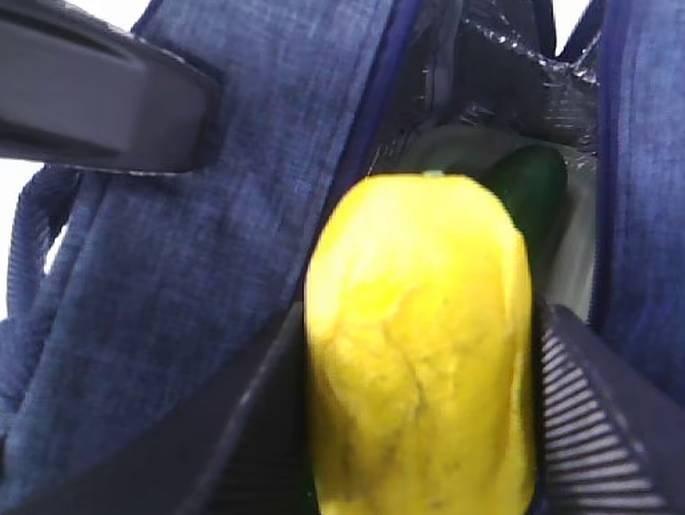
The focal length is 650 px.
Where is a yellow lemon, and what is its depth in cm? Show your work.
Pixel: (420, 372)
Opposite edges: (308, 368), (530, 363)
Size in the image = sqrt((530 - 308)^2 + (368 - 363)^2) = 222 px
Physical size ≈ 3.7 cm
Depth = focal length * physical size / size in the image = 650 * 3.7 / 222 = 10.8 cm
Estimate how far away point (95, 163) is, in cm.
12.6
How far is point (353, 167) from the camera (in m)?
0.150
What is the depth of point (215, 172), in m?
0.148
